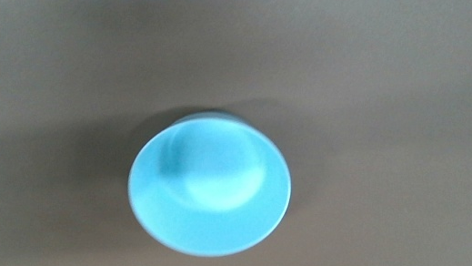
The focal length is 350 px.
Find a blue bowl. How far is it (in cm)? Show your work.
Pixel: (209, 184)
Endpoints: (157, 134), (262, 239)
Span in pixels = √((262 - 157)² + (239 - 134)²) = 148 px
True span ≈ 11.6 cm
Depth = focal length × true span / span in pixels = 350 × 11.6 / 148 = 27.4 cm
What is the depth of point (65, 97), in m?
0.277
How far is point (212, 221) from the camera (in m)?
0.309
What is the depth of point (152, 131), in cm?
28.8
